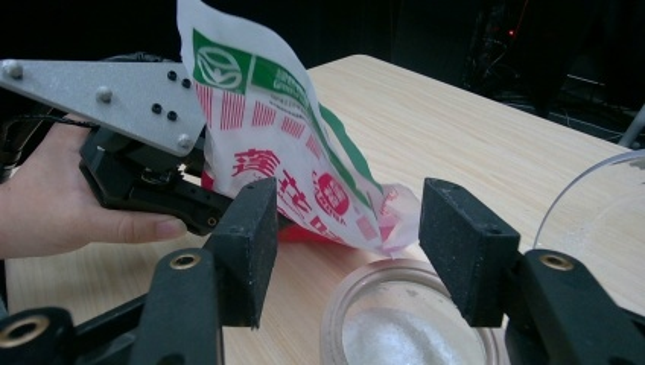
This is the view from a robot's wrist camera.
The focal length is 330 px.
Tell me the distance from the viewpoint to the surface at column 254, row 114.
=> about 0.146 meters
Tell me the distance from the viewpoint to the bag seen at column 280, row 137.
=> about 0.152 meters
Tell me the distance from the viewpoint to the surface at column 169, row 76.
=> about 0.153 meters
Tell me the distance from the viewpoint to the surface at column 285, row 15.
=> about 1.298 meters
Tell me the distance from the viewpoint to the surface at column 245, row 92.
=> about 0.139 meters
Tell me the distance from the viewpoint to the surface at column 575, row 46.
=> about 1.244 meters
